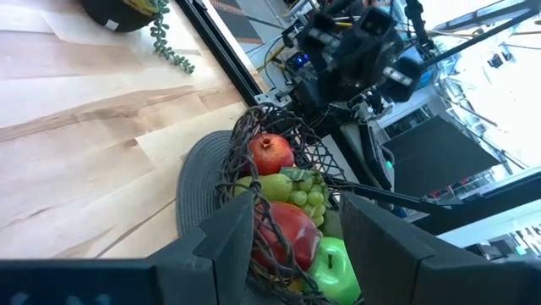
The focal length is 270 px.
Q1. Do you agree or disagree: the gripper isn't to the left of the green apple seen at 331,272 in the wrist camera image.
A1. Disagree.

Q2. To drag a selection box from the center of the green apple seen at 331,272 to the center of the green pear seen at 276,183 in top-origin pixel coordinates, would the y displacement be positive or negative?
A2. Negative.

